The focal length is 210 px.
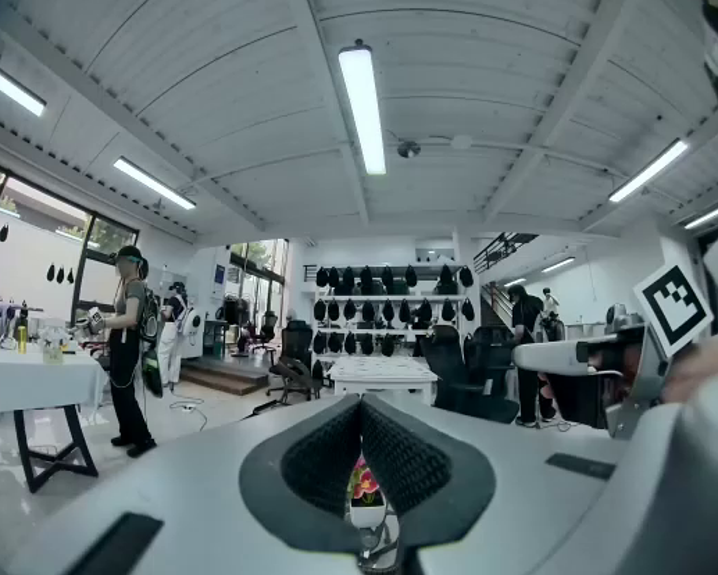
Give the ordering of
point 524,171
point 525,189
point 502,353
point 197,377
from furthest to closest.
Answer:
point 197,377, point 525,189, point 524,171, point 502,353

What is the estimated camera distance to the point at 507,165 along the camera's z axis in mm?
2002

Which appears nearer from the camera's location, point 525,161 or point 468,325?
point 525,161

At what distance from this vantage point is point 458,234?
3.10 m

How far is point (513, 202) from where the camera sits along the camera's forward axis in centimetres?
264.0

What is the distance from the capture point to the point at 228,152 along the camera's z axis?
6.368ft

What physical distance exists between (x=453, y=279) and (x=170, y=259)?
513.6 cm

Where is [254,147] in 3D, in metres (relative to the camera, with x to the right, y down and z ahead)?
(-1.150, -1.553, 1.943)

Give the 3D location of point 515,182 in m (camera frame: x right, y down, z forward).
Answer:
(1.855, -1.249, 2.003)

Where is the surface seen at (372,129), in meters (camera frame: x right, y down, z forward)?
(0.110, -1.245, 1.432)

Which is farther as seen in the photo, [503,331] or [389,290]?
[389,290]

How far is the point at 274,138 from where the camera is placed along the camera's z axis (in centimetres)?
184.2

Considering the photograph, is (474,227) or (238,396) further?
(474,227)

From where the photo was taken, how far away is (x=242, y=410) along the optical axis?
211.9 centimetres

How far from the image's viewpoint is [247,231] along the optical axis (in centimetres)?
373.6

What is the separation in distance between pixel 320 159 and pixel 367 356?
239.9cm

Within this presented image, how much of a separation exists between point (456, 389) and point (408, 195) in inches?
100.90

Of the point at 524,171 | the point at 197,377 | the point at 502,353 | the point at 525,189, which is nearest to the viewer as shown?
the point at 502,353

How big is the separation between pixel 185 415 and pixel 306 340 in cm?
190.8

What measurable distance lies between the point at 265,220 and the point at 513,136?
152.98 inches

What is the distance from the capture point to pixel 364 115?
130.3cm

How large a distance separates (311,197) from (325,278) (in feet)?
4.21

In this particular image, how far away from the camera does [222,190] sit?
2586 mm
